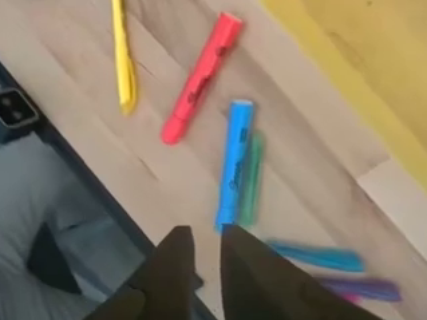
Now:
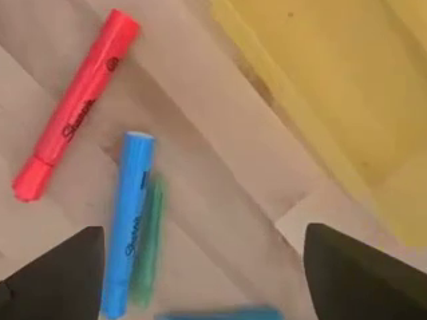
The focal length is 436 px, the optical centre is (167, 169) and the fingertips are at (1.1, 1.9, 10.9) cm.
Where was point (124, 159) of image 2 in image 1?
[230, 119]
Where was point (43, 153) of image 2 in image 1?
[177, 112]
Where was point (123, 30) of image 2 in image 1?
[227, 26]
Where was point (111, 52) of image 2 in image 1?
[220, 43]
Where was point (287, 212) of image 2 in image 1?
[368, 171]
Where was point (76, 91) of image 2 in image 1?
[198, 71]
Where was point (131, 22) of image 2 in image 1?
[234, 20]
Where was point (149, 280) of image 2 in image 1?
[248, 210]
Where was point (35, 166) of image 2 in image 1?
[173, 121]
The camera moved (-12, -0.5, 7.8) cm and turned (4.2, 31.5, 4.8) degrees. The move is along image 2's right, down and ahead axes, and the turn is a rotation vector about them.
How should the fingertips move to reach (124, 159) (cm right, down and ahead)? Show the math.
In image 1: (230, 119)
Lens distortion: small
Corrected for the turn = (230, 119) rotated by (-4.2, -31.5, -4.8) degrees = (-24, 155)
Disparity in x = -24 - 124 = -148 px
Pixels from centre = -24 - 167 = -191 px
Depth = (focal length * move right - pixels from centre * move ahead) / disparity = (436 * (-12) - (-191) * 7.8) / (-148) = (-5232 - (-1489.8)) / (-148) = -3742.2 / (-148) = 25.3 cm
Right of the camera = (x - centre x) * depth / focal length = (124 - 167) * 25.3 / 436 = -2.5 cm
Down from the camera = (y - centre y) * depth / focal length = (159 - 169) * 25.3 / 436 = -0.6 cm
From the fingertips = (right, down, depth) - fingertips = (-2.5, -0.6, 25.3) - (1.1, 1.9, 10.9) = (-3.6, -2.5, 14.4) cm
Would closing now pinch that exact spot? no
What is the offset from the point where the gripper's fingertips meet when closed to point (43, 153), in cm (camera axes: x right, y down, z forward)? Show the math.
In image 1: (177, 112)
Lens distortion: small
Corrected for the turn = (177, 112) rotated by (-4.2, -31.5, -4.8) degrees = (-90, 149)
Disparity in x = -90 - 43 = -133 px
Pixels from centre = -90 - 167 = -257 px
Depth = (focal length * move right - pixels from centre * move ahead) / disparity = (436 * (-12) - (-257) * 7.8) / (-133) = (-5232 - (-2004.6)) / (-133) = -3227.4 / (-133) = 24.3 cm
Right of the camera = (x - centre x) * depth / focal length = (43 - 167) * 24.3 / 436 = -6.9 cm
Down from the camera = (y - centre y) * depth / focal length = (153 - 169) * 24.3 / 436 = -0.9 cm
From the fingertips = (right, down, depth) - fingertips = (-6.9, -0.9, 24.3) - (1.1, 1.9, 10.9) = (-8.0, -2.8, 13.4) cm
Would closing now pinch that exact spot? no
